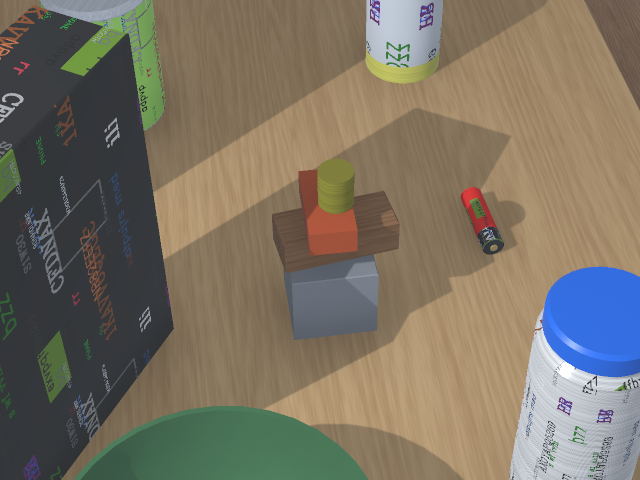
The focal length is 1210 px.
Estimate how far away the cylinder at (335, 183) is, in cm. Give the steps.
True span ≈ 3.0 cm
Edge pixels: (335, 159), (335, 213)
Span in the image = 213 - 159 = 54 px
Depth = focal length × true span / span in the image = 1210 × 3.0 / 54 = 67.2 cm
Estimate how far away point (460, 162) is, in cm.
84.5
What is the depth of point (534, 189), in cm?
82.5
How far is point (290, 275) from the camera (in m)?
0.703
